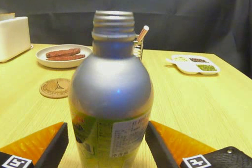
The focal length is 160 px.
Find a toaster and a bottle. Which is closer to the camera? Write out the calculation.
Toaster: pixel (5, 38), depth ≈ 48.3 cm
Bottle: pixel (110, 109), depth ≈ 8.9 cm
Compare the depths: 8.9 < 48.3
Answer: bottle
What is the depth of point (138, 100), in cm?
9.2
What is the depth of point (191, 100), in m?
0.29
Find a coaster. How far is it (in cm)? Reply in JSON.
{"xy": [54, 88], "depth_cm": 33.6}
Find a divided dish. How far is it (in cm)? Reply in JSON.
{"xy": [194, 65], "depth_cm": 44.7}
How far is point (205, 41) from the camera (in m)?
0.70
